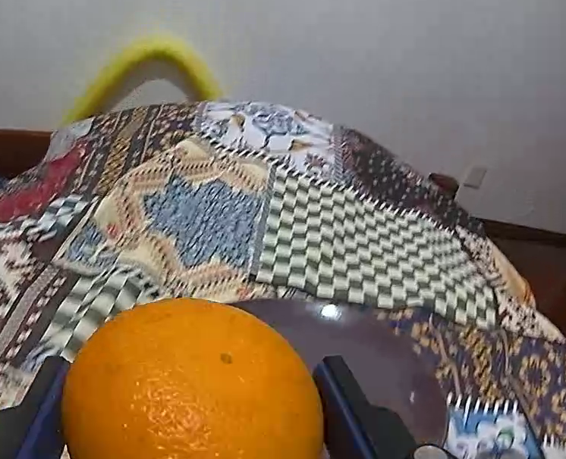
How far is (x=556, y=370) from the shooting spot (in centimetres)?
38.9

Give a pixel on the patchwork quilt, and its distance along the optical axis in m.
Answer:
[272, 205], 0.504 m

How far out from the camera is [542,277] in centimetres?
181.1

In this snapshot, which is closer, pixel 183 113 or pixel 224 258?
pixel 224 258

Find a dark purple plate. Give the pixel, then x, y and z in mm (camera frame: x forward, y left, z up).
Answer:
[394,357], at (343, -87, -96)

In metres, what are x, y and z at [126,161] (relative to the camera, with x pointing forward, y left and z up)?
(0.545, 0.189, 0.085)

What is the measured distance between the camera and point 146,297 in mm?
339

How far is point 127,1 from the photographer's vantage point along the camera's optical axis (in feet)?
3.909

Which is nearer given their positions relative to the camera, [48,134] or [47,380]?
[47,380]

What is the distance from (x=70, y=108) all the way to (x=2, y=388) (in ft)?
4.322

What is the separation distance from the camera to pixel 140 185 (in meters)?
0.443

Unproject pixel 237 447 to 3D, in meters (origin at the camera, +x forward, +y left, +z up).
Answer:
(0.082, 0.008, -0.041)

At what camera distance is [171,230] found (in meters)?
0.421

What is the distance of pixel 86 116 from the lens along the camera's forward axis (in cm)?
133.7

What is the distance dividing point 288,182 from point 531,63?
4.888ft

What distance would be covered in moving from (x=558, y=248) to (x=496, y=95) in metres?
0.964

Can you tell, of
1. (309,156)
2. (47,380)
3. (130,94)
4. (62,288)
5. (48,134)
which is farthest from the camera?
(130,94)

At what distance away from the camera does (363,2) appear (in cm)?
132.2

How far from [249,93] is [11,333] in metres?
1.275
